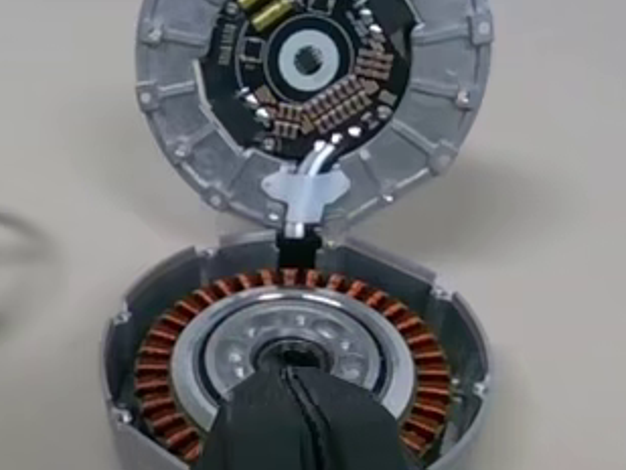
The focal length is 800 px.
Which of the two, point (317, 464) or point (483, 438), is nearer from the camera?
point (317, 464)

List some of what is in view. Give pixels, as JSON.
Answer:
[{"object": "motor housing", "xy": [298, 355]}]

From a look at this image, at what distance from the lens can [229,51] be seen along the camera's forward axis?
0.707 feet

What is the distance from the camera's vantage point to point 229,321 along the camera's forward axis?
0.201 metres

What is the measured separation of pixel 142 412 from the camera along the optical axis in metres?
0.180

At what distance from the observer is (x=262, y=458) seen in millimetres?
71

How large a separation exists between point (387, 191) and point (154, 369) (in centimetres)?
7.9

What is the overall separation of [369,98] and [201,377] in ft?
0.286

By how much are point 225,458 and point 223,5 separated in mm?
161

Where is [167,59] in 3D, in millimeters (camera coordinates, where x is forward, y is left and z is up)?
(214, 39, 47)

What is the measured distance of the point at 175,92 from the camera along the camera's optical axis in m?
0.216

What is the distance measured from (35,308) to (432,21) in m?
0.138

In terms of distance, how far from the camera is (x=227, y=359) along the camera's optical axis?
19.2 cm

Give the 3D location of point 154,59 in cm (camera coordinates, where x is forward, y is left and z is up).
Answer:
(21.3, 4.2, 4.7)

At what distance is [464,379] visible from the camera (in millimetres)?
198

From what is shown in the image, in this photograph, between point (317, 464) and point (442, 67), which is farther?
point (442, 67)

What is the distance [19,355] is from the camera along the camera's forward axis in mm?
217
